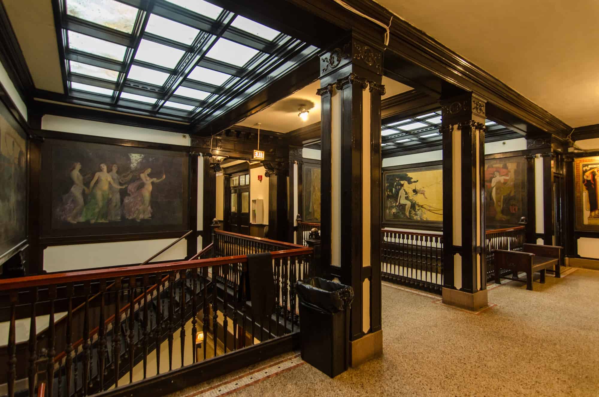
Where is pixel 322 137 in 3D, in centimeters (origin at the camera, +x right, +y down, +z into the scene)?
(24, -64, 299)

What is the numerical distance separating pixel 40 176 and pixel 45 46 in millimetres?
2600

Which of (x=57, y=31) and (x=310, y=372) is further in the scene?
(x=57, y=31)

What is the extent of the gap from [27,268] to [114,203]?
1.64m

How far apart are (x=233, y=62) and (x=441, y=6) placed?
250 cm

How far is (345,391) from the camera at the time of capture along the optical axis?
2.23 meters

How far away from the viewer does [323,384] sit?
2.31 metres

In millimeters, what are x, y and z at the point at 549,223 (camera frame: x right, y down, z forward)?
(5596, 557, 6395)

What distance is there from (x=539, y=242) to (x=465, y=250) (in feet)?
13.3

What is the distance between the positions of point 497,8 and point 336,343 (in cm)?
342

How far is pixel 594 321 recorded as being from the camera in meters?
3.63

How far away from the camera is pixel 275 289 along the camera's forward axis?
3008 millimetres

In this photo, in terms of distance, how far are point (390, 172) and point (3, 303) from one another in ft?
30.3

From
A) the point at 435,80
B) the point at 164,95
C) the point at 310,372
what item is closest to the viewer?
the point at 310,372

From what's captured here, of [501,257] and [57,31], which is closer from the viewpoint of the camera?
[57,31]

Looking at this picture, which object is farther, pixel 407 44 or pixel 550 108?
pixel 550 108

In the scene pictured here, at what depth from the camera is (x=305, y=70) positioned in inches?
138

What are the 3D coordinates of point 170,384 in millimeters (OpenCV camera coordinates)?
(-985, 1418, 2178)

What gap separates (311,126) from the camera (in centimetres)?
672

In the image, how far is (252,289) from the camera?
2.71m

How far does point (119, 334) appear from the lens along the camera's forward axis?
2.09 m

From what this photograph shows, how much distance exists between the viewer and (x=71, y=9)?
9.23ft

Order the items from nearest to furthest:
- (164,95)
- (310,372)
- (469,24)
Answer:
1. (310,372)
2. (469,24)
3. (164,95)
